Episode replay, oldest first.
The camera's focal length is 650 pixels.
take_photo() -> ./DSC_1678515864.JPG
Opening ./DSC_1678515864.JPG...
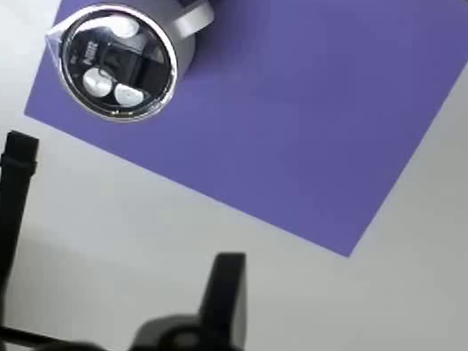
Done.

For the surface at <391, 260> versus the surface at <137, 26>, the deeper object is the surface at <391, 260>.
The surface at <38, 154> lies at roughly 0.616 m from the camera.
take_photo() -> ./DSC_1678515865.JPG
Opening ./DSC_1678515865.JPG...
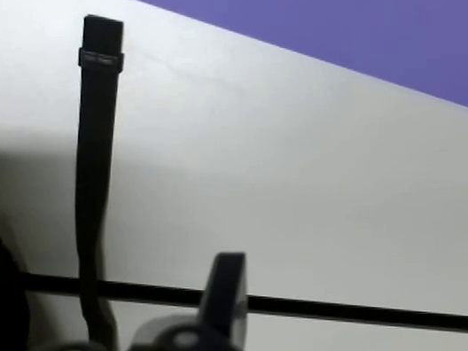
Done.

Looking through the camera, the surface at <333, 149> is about 0.502 m away.
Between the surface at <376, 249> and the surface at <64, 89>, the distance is 0.276 m.
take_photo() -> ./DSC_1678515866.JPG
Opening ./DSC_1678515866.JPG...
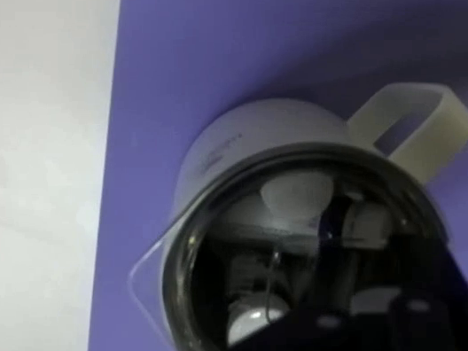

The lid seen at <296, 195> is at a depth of 0.185 m.
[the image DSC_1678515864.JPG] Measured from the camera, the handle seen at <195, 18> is 0.473 m away.
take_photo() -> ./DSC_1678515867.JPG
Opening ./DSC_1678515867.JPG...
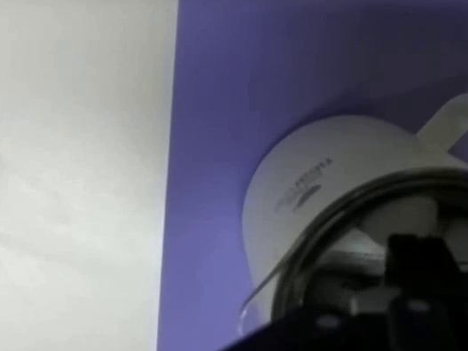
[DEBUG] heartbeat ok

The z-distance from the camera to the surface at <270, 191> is 0.221 m.
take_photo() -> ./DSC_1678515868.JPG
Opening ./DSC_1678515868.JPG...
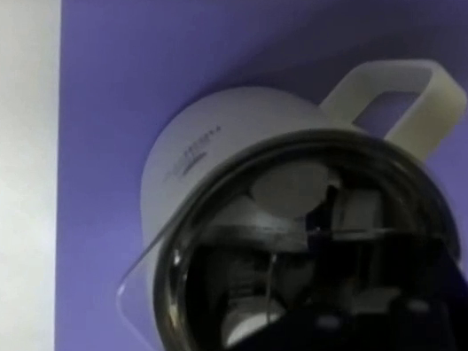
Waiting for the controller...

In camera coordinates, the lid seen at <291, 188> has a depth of 0.171 m.
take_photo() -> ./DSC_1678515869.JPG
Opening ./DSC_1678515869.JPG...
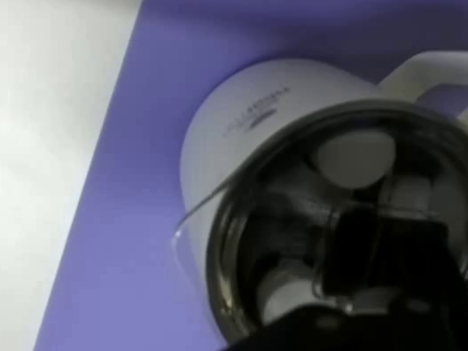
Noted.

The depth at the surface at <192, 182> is 0.216 m.
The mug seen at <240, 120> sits 0.194 m from the camera.
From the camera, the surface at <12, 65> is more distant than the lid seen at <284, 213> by 0.064 m.
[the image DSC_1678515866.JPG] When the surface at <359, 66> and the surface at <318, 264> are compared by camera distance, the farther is the surface at <359, 66>.
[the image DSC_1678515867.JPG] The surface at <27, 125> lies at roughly 0.251 m from the camera.
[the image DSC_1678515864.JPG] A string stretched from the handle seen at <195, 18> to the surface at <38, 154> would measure 0.227 m.
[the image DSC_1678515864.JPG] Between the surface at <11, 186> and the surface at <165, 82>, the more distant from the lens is the surface at <11, 186>.
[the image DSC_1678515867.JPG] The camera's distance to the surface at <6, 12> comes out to 0.241 m.
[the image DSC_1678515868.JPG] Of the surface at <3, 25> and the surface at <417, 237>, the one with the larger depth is the surface at <3, 25>.
